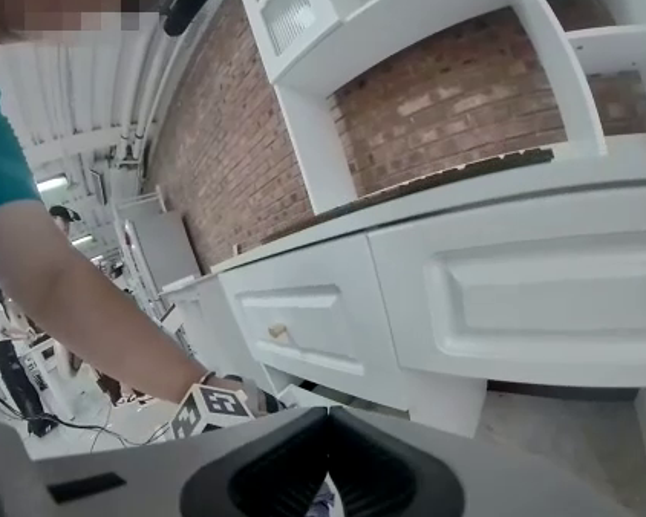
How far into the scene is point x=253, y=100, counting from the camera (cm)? 119.6 cm
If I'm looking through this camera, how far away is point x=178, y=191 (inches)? 91.2 in
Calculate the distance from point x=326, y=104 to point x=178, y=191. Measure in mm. 2155 mm
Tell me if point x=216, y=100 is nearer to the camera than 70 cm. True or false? false
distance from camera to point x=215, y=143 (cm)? 156.9 cm
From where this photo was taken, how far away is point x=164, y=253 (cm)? 208.0 cm
